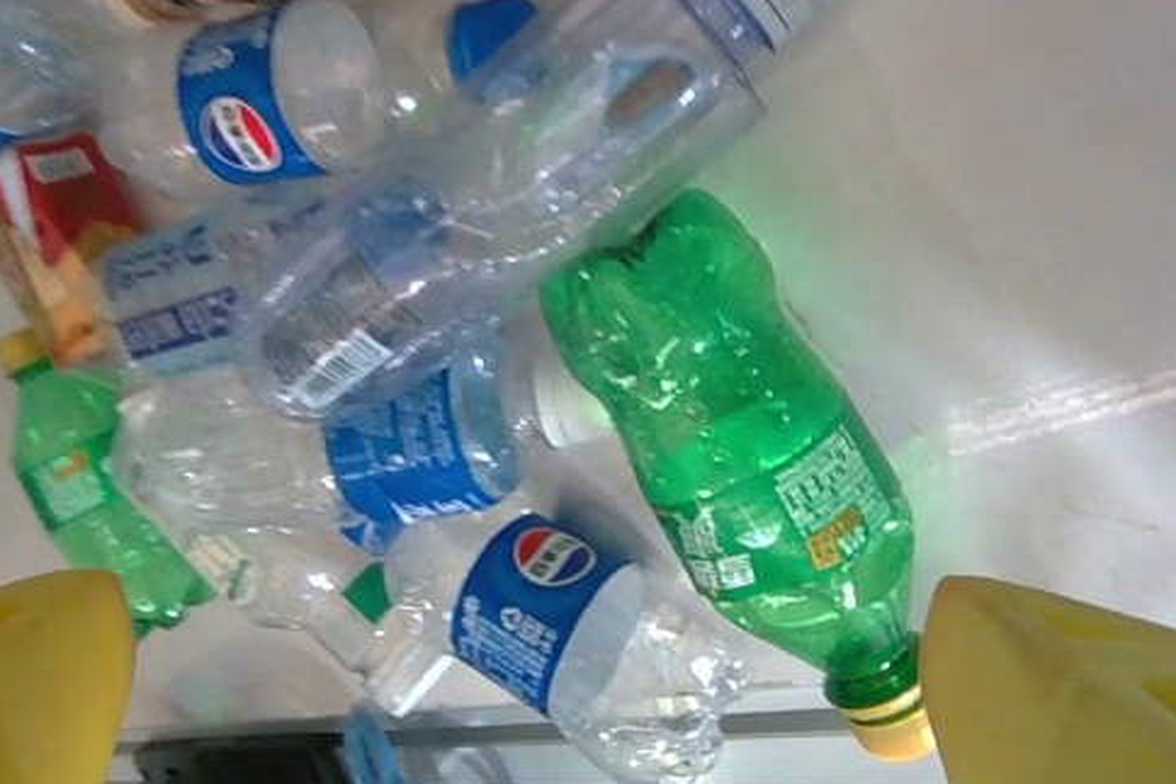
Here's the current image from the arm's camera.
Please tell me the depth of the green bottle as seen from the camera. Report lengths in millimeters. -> 237mm
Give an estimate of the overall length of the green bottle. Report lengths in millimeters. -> 157mm
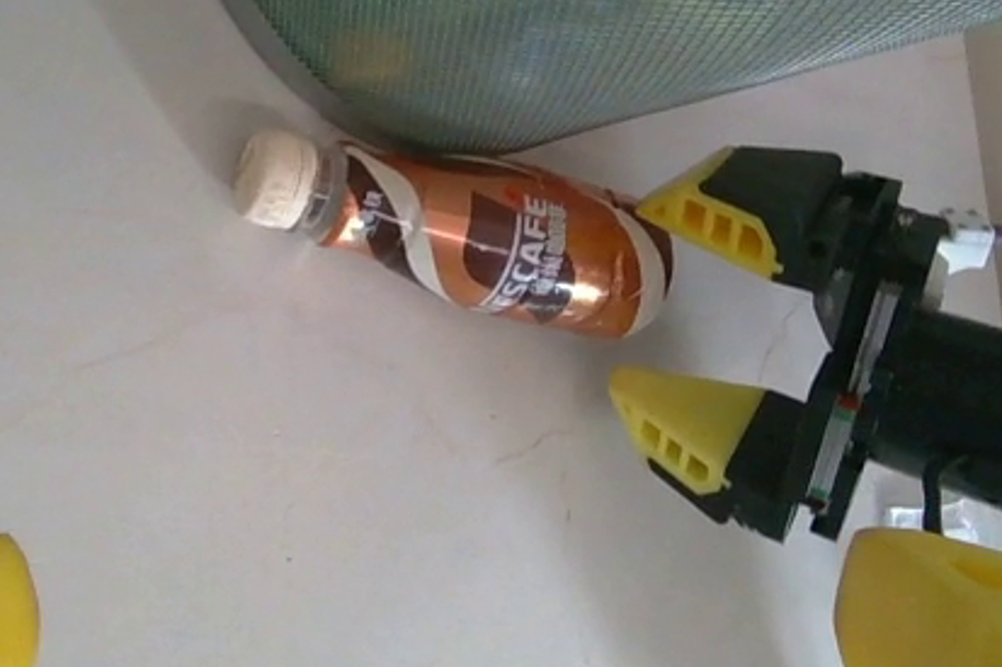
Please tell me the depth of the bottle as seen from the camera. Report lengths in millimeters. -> 329mm
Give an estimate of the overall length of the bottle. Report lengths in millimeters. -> 165mm
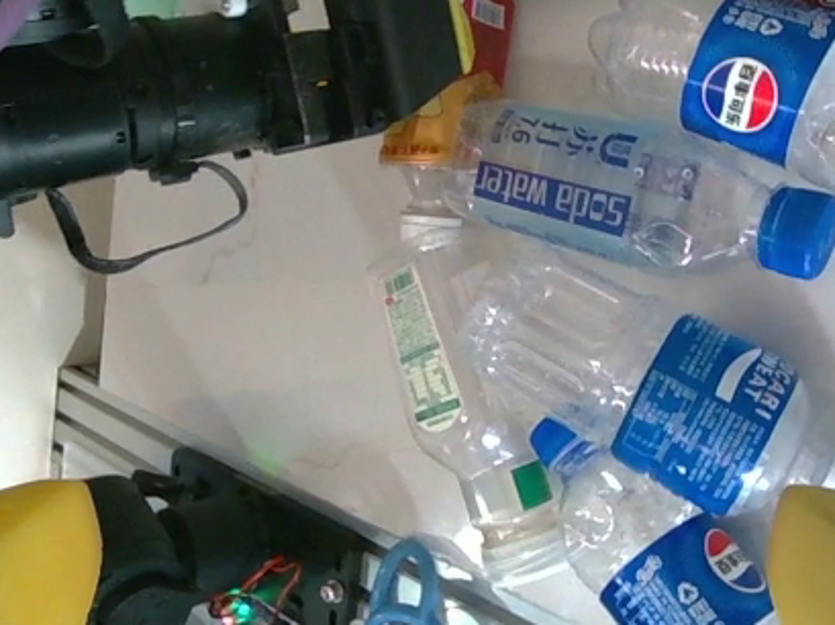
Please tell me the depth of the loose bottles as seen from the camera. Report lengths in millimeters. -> 301mm
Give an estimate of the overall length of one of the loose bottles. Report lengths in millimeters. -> 155mm
